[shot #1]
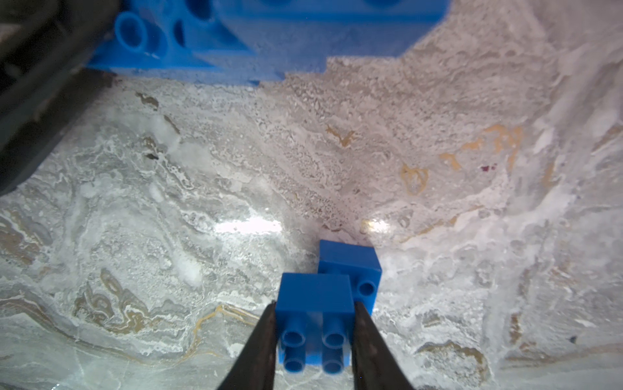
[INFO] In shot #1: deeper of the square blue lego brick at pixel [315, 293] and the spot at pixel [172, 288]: spot at pixel [172, 288]
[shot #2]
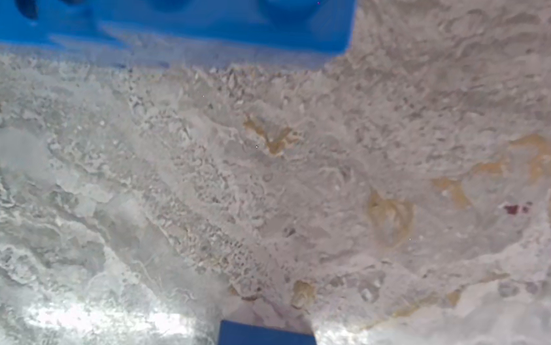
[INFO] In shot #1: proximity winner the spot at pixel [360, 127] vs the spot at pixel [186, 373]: spot at pixel [360, 127]
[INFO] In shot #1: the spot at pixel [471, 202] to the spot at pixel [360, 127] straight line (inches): 2.7
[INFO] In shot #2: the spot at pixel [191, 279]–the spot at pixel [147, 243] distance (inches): 0.7
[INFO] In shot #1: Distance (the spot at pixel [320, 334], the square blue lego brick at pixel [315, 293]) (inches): 0.6
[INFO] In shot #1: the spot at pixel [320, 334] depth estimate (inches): 3.5
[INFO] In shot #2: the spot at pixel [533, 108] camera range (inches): 5.5
